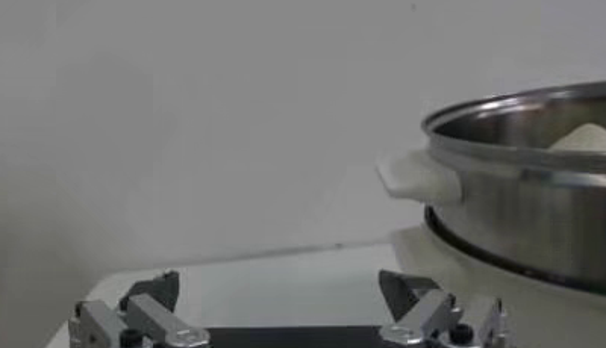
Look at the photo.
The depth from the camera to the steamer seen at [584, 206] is 26 centimetres.
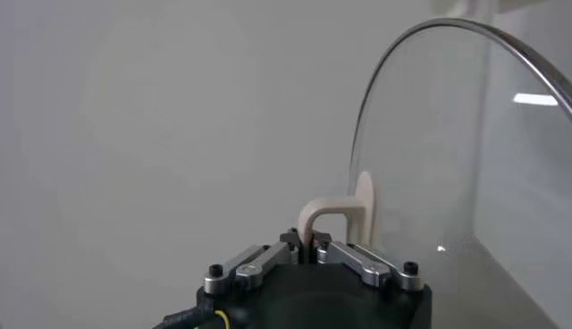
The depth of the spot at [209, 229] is 74 centimetres.
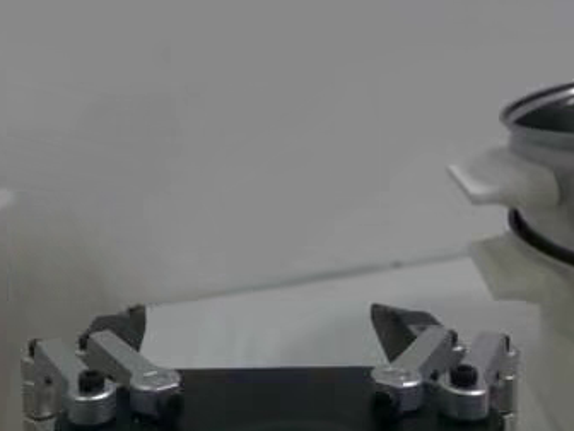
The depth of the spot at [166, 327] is 69 centimetres.
